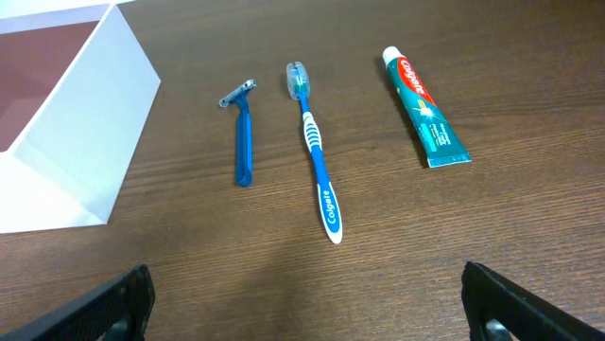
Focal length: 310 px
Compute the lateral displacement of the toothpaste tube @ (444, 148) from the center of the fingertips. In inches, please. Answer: 4.5 to the right
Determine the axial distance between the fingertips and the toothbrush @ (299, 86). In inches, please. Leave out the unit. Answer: 9.4
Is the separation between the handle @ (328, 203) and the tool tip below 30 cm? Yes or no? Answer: Yes
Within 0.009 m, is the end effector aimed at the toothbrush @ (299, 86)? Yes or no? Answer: No
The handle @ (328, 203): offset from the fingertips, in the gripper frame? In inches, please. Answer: 0.8 to the right; 1.9 down; 5.0 forward
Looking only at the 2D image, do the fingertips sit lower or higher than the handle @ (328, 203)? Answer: Lower
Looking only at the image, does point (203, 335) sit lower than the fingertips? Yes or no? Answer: Yes
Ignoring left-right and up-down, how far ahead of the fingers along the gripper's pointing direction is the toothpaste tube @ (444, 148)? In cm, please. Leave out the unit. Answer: 15.8
